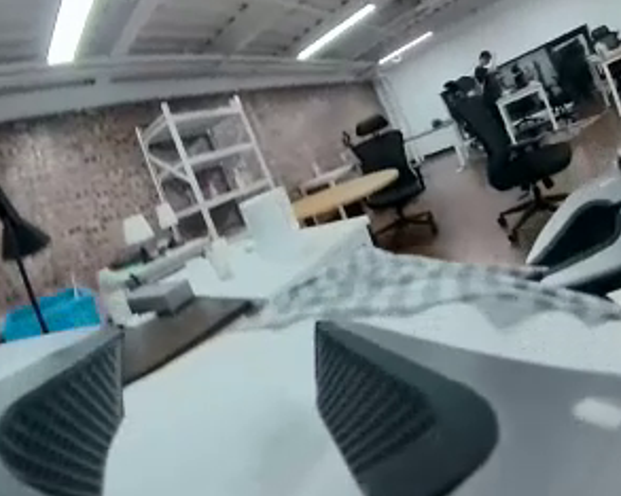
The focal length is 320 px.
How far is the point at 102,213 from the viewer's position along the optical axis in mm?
2448

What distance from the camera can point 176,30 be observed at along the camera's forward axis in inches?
104.85

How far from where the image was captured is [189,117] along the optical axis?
2621 millimetres

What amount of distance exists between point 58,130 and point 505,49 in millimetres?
6475

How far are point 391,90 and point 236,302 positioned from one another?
5.778 meters

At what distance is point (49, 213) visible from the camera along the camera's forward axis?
208.3 cm

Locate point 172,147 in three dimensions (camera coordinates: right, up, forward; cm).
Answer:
(-141.1, 102.8, 300.7)

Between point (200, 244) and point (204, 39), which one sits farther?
point (204, 39)

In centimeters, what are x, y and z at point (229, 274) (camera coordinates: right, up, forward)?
(-26.6, -9.5, 108.1)

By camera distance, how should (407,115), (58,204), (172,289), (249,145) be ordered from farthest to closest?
1. (407,115)
2. (249,145)
3. (58,204)
4. (172,289)

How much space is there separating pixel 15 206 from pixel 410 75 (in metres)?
6.081

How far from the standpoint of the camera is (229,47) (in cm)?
321.4

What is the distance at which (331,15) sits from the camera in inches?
142.67

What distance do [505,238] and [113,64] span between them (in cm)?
354.8

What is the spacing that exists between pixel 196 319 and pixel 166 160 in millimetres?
2638

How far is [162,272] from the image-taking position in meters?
2.098

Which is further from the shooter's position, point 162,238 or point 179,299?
point 162,238

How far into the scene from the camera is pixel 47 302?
39.42 inches

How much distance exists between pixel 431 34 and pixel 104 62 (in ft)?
17.176

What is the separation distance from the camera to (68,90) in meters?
2.176

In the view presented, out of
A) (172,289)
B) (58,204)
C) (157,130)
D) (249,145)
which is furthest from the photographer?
(249,145)

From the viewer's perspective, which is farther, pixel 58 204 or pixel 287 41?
pixel 287 41

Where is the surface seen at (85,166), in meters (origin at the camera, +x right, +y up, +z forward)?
(-1.980, 0.665, 2.329)
